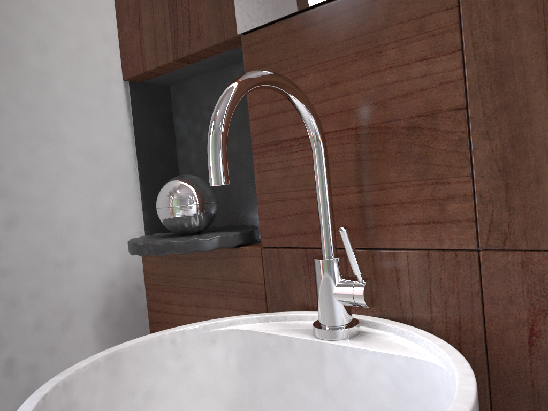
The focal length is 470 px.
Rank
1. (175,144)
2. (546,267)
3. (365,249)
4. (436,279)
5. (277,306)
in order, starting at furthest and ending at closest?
(175,144)
(277,306)
(365,249)
(436,279)
(546,267)

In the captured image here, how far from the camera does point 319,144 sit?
0.56 meters

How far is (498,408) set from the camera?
51 cm

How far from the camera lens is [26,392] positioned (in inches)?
29.5

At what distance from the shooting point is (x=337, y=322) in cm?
56

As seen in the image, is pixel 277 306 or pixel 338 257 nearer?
pixel 338 257

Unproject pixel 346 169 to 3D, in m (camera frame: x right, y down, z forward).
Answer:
(0.09, -0.05, 0.61)

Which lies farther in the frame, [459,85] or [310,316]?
[310,316]

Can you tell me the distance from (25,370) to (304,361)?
18.4 inches

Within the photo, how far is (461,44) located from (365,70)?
4.5 inches

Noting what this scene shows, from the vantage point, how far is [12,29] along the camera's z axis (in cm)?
76

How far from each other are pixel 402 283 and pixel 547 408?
19 centimetres

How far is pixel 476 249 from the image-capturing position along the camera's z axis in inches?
20.3

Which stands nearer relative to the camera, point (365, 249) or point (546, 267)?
point (546, 267)

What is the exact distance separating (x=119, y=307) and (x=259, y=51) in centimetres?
53

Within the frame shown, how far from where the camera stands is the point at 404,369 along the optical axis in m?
0.49

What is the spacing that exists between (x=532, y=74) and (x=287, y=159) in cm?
32

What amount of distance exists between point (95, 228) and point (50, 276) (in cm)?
11

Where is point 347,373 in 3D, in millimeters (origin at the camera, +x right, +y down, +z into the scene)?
(84, 191, 540)

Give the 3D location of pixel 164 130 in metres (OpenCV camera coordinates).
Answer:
(-0.23, -0.15, 0.98)

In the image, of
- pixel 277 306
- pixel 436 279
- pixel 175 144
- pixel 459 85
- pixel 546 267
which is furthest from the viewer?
pixel 175 144

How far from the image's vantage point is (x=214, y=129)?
1.44ft

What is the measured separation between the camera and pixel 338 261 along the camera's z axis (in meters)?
0.56
